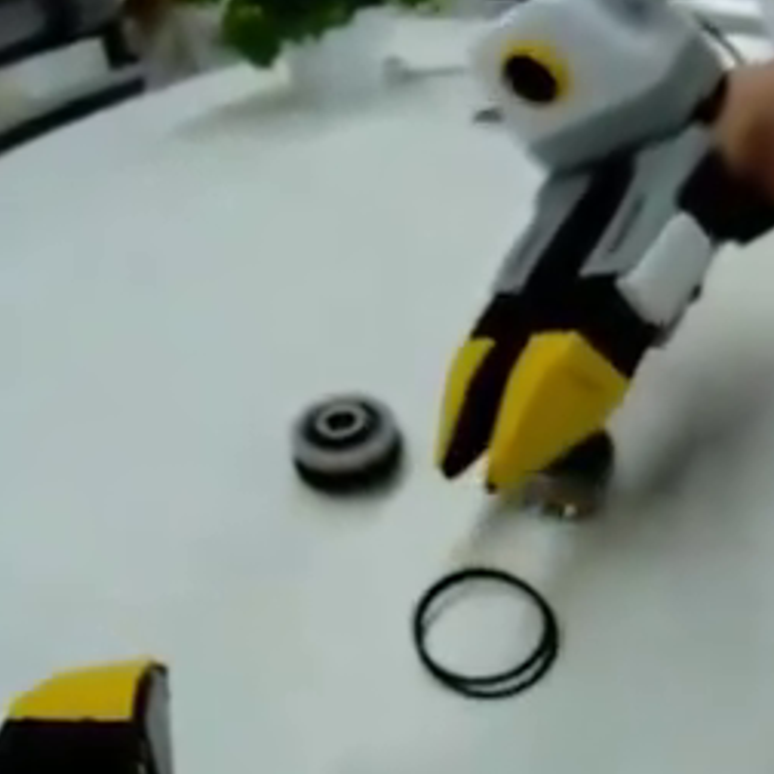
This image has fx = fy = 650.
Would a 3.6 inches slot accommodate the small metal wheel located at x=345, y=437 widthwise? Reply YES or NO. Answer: YES
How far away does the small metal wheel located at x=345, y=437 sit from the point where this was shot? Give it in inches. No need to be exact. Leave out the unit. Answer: 10
